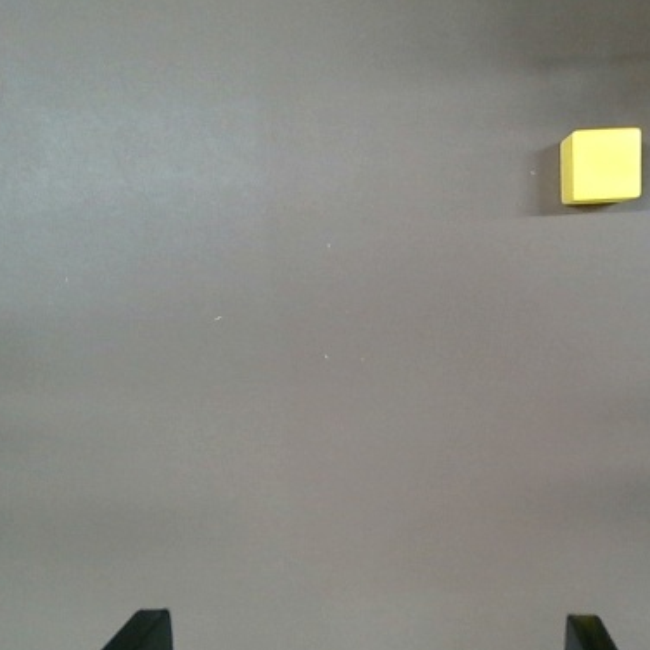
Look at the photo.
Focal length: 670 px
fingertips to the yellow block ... 41.7 cm.
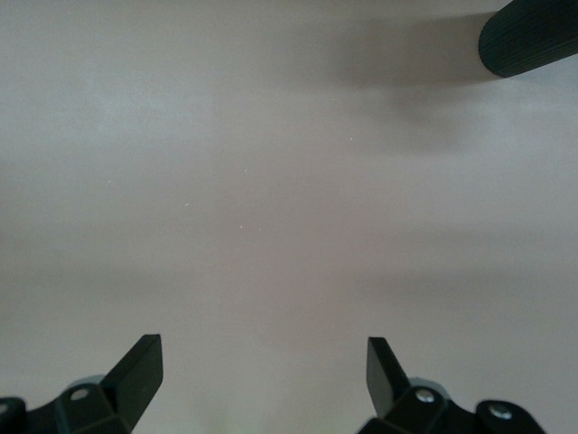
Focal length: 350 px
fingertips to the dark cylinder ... 44.6 cm.
